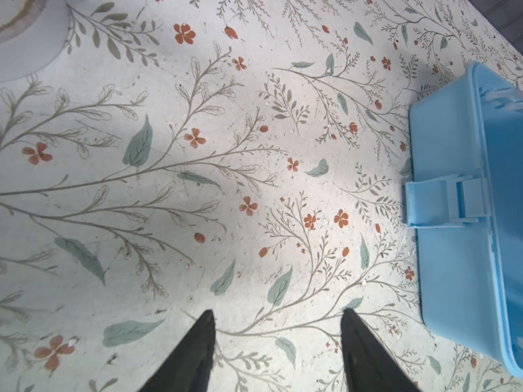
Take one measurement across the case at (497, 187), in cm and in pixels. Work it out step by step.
True size ≈ 26.1 cm
Edge pixels: (497, 75), (497, 361)
Size in the image = 361 − 75 = 286 px
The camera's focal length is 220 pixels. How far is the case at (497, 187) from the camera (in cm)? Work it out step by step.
Distance from the camera = focal length × true size ÷ size in the image = 220 × 26.1 ÷ 286 = 20.1 cm
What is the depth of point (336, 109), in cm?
22.9
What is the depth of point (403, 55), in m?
0.294
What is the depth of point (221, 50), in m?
0.184
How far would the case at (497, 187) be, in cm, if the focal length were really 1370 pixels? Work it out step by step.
Distance from the camera = focal length × true size ÷ size in the image = 1370 × 26.1 ÷ 286 = 125.0 cm
